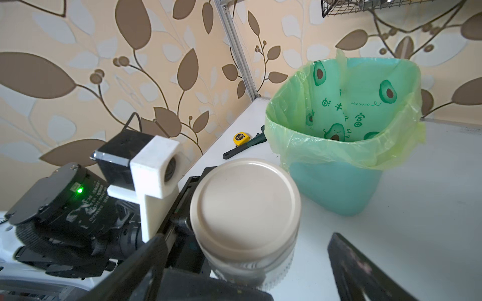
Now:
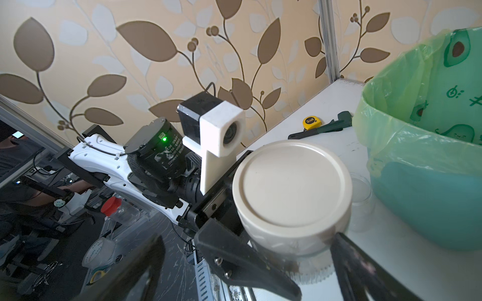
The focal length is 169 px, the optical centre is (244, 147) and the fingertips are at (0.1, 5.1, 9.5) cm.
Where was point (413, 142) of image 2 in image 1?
[301, 145]
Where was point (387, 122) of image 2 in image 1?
[284, 132]
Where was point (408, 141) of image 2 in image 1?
[298, 144]
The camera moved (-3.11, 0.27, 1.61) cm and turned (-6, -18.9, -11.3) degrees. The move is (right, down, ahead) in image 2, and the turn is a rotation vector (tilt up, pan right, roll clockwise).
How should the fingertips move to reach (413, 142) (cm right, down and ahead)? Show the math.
Match in image 1: (301, 145)
Lens distortion: small
Without the rotation = (301, 145) rotated by (6, 18.9, 11.3) degrees = (375, 145)
Disparity in x = 375 − 413 = -38 px
Pixels from centre = 375 − 244 = 131 px
Depth = (focal length × move right − pixels from centre × move ahead) ÷ disparity = (169 × (-3.11) − 131 × 1.61) ÷ (-38) = (-525.59 − 210.91) ÷ (-38) = -736.5 ÷ (-38) = 19.4 cm
Right of the camera = (x − centre x) × depth ÷ focal length = (413 − 244) × 19.4 ÷ 169 = 19.4 cm
Down from the camera = (y − centre y) × depth ÷ focal length = (142 − 147) × 19.4 ÷ 169 = -0.6 cm
From the fingertips = (right, down, depth) − fingertips = (19.4, -0.6, 19.4) − (0.1, 5.1, 9.5) = (19.3, -5.7, 9.9) cm
If I closed now, would that point be between the fingertips? no
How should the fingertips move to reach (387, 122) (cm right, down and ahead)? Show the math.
Match in image 1: (284, 132)
Lens distortion: small
Without the rotation = (284, 132) rotated by (6, 18.9, 11.3) degrees = (356, 126)
Disparity in x = 356 − 387 = -31 px
Pixels from centre = 356 − 244 = 112 px
Depth = (focal length × move right − pixels from centre × move ahead) ÷ disparity = (169 × (-3.11) − 112 × 1.61) ÷ (-31) = (-525.59 − 180.32) ÷ (-31) = -705.91 ÷ (-31) = 22.8 cm
Right of the camera ≈ 19.2 cm
Down from the camera ≈ -3.2 cm
From the fingertips = (right, down, depth) − fingertips = (19.2, -3.2, 22.8) − (0.1, 5.1, 9.5) = (19.1, -8.3, 13.3) cm
If I closed now, would that point be between the fingertips? no
